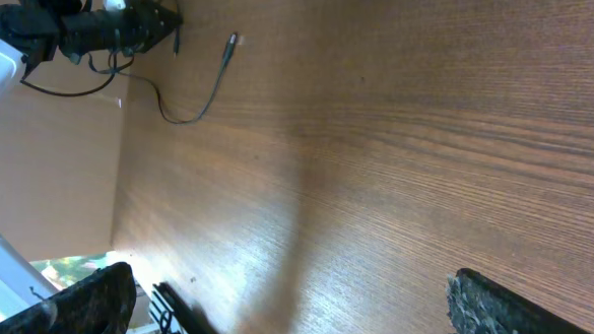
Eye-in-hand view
**Question:** From this vantage point, how far off is pixel x=151, y=107? A rough figure will do.
**Answer:** 0.71 m.

**Question:** From this vantage point, how far off is pixel x=466, y=111? A rough figure will do.
**Answer:** 0.25 m.

**Question:** From this vantage point, how far off is pixel x=22, y=195? A rough figure will do.
**Answer:** 0.74 m.

**Question:** From this vantage point, how far off is pixel x=99, y=46? A rough figure will do.
**Answer:** 0.49 m.

**Question:** From this vantage point, how far off is pixel x=216, y=136? A rough figure will do.
**Answer:** 0.51 m.

**Question:** From this vantage point, how far off is pixel x=2, y=115? A rough figure will do.
**Answer:** 0.70 m.

**Question:** Tell me how far it is between pixel x=2, y=115 and pixel x=218, y=55. A rough figure will do.
**Answer:** 0.54 m.

**Question:** What's the camera depth reading for pixel x=218, y=55? A rough figure will do.
**Answer:** 0.51 m.

